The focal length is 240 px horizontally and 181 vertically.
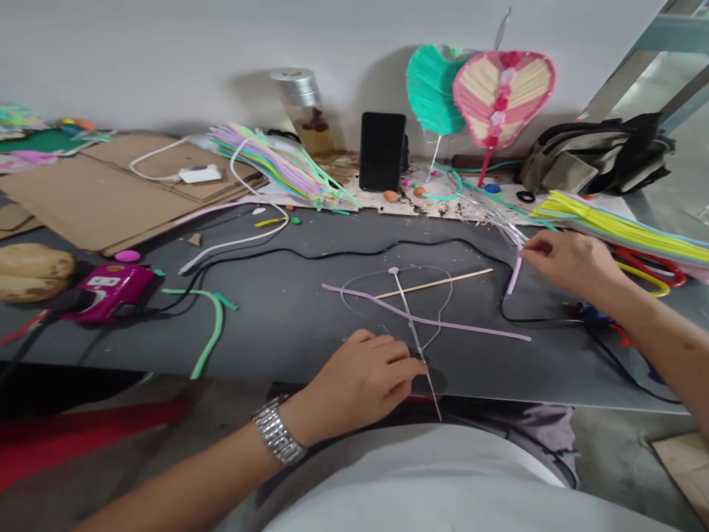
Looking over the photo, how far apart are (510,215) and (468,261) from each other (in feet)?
0.526

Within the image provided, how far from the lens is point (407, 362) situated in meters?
0.236

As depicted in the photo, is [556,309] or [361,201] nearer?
[556,309]

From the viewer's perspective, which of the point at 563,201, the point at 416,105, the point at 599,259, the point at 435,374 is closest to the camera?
the point at 599,259

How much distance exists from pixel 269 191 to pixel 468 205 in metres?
0.384

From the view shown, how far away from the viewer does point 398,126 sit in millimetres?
415

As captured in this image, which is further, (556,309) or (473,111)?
(473,111)

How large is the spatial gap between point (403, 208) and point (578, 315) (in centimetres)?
35.3

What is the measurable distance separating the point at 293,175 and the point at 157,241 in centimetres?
26.7

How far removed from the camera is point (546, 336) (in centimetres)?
27.0

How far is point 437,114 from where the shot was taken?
0.386m

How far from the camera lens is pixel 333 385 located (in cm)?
22.6

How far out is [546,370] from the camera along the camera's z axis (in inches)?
9.77

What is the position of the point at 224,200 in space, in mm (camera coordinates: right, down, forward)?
(-225, -158, 496)

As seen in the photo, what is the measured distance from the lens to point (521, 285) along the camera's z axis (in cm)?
31.7

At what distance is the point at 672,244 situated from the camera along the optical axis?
27.6 cm

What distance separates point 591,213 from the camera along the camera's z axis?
1.055ft

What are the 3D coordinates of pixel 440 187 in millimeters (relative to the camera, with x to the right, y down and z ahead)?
(175, -214, 463)

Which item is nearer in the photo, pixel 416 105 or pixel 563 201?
pixel 563 201

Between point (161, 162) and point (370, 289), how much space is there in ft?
1.772

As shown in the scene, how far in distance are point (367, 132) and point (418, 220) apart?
22.3 cm

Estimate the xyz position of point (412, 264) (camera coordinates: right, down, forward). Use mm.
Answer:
(92, -3, 370)

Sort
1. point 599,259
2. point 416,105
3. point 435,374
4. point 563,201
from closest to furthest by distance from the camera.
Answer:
point 599,259 → point 435,374 → point 563,201 → point 416,105
